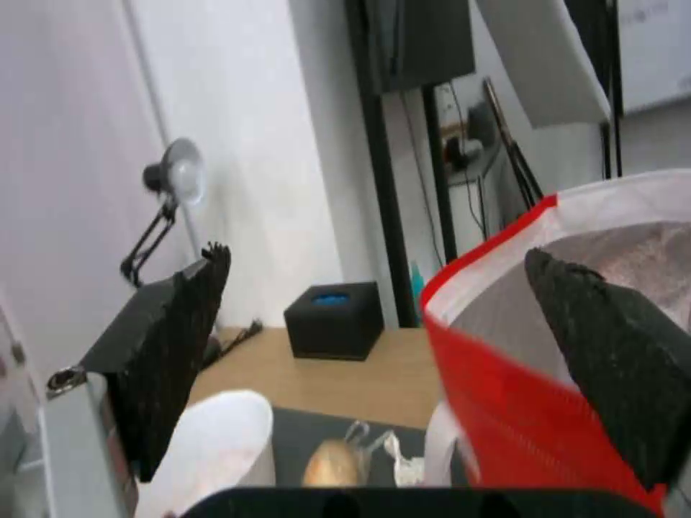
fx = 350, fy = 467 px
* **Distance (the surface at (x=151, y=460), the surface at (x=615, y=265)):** 32.0 cm
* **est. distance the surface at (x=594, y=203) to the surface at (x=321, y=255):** 69.1 cm
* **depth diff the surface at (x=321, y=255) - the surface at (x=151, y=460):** 82.7 cm
